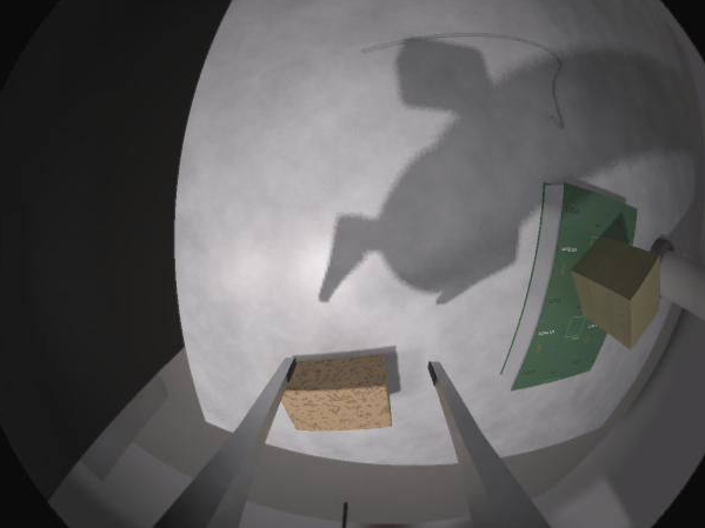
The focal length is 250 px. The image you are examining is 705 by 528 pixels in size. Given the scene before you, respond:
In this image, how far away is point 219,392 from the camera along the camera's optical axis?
0.749 ft

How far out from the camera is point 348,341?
0.638 ft

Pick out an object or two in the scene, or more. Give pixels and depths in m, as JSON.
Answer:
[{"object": "book", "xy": [552, 291], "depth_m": 0.145}, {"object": "box", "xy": [339, 394], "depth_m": 0.163}, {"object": "block", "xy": [618, 288], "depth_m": 0.090}]

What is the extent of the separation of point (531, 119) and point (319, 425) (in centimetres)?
30.4

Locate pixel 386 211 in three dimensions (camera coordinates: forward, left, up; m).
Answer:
(0.164, -0.023, 0.036)

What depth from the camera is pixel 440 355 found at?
0.194 m

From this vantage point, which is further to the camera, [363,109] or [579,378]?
[579,378]

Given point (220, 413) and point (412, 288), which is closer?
point (412, 288)

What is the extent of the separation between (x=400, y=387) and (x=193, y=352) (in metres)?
0.215

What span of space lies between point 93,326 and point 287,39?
368 millimetres

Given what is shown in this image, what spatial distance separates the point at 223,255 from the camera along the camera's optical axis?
18.1 cm

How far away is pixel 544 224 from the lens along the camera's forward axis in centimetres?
15.3

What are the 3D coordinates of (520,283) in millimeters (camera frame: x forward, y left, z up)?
(172, -140, -17)

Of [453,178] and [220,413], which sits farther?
[220,413]

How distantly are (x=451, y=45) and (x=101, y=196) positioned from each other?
0.376 metres

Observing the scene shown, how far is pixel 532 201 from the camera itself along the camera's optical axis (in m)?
0.153

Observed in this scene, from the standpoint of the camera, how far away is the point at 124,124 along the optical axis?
166 mm

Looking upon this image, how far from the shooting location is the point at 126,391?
223mm
